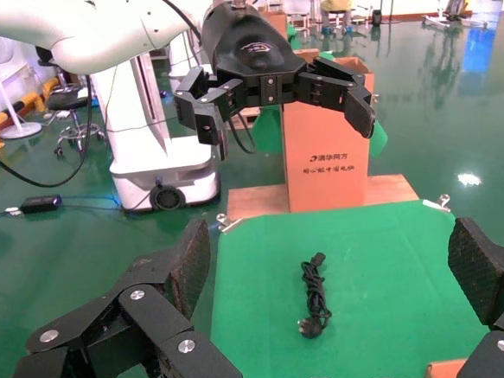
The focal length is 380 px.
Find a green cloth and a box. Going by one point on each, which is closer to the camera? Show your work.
Green cloth: at (403, 324), depth ≈ 69.7 cm
Box: at (327, 149), depth ≈ 177.3 cm
Compare the depths: 69.7 < 177.3
Closer to the camera: green cloth
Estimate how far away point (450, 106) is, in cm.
308.5
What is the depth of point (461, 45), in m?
4.545
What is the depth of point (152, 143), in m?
2.100
